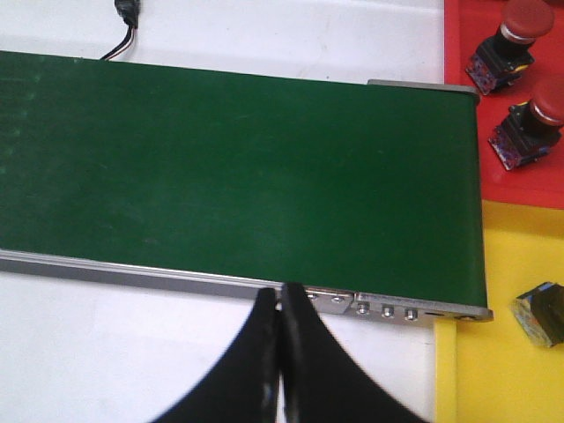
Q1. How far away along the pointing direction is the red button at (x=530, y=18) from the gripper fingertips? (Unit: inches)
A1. 9.9

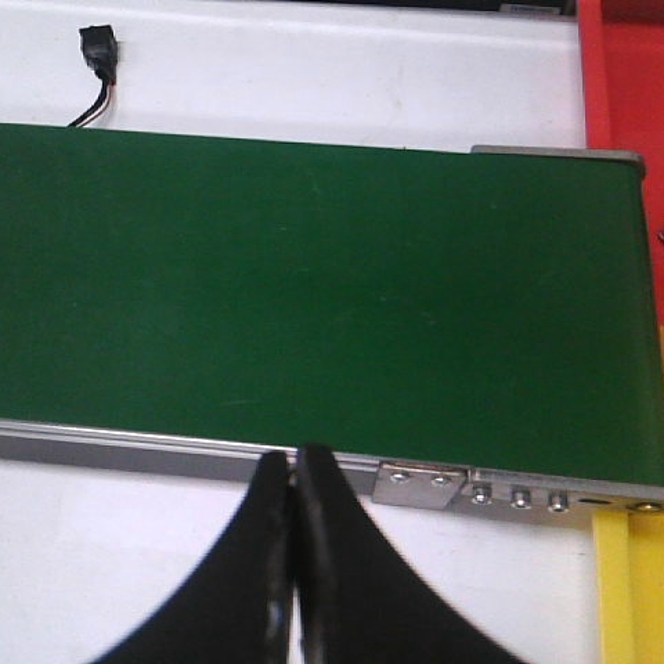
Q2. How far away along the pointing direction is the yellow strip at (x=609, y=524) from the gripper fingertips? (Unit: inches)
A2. 5.5

